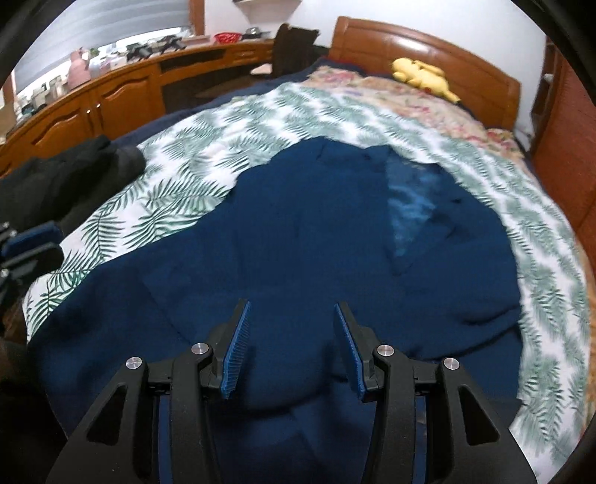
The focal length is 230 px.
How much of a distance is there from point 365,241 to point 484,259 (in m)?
0.201

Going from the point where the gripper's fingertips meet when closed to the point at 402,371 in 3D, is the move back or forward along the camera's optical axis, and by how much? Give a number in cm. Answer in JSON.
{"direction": "back", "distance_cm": 6.6}

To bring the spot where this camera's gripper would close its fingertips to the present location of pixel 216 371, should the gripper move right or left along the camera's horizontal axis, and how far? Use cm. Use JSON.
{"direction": "left", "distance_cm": 2.7}

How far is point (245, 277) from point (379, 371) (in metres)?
0.165

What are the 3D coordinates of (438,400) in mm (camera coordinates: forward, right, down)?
(52, 50, 52)

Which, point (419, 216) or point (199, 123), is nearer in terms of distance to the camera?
point (419, 216)

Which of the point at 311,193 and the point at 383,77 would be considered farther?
the point at 383,77

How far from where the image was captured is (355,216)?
0.981ft

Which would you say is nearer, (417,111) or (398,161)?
(398,161)

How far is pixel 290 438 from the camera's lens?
123 millimetres

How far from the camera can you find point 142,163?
357mm

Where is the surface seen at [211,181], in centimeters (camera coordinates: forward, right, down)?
(33.8, -12.7, -10.5)

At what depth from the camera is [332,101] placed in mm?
701

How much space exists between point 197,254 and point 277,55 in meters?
1.230

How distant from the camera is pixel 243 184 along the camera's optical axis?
0.286m

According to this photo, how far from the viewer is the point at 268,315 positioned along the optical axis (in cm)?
18.9

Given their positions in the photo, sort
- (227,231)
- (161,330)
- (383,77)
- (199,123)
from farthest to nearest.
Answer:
1. (383,77)
2. (199,123)
3. (227,231)
4. (161,330)

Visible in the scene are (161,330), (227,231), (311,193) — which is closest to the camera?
(161,330)

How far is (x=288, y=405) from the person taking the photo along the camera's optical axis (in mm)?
139

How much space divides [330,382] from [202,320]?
4.60 inches

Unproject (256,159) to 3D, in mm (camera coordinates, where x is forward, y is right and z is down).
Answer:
(387, -62, -157)

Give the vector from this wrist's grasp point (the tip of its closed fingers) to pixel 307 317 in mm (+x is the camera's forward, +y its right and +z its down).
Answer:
(65, 13, 25)

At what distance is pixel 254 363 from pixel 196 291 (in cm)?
8.6

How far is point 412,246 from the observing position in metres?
0.276

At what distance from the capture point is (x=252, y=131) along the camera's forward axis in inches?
18.76

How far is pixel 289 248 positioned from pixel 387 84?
4.465ft

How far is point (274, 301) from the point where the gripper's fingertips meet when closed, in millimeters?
73
